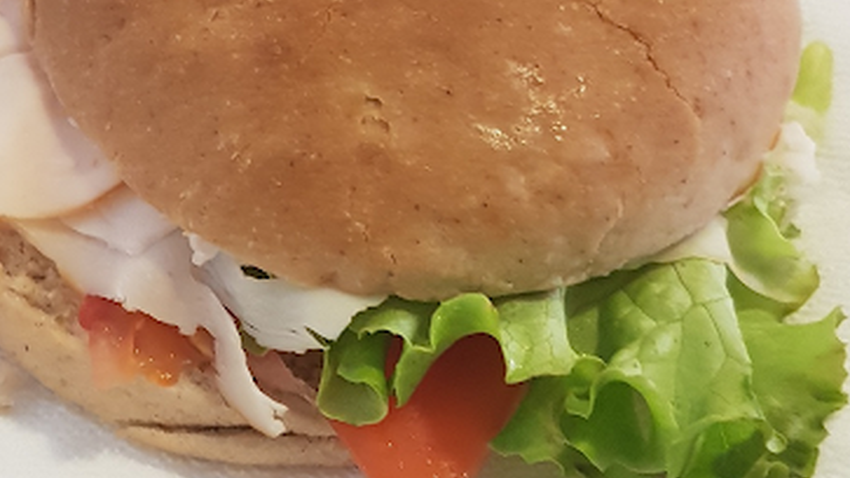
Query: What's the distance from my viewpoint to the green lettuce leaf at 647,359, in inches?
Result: 10.1 in
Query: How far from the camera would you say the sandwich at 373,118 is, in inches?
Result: 9.9 in
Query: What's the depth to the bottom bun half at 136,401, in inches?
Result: 11.0 in
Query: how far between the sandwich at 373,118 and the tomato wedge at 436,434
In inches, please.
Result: 1.7 in
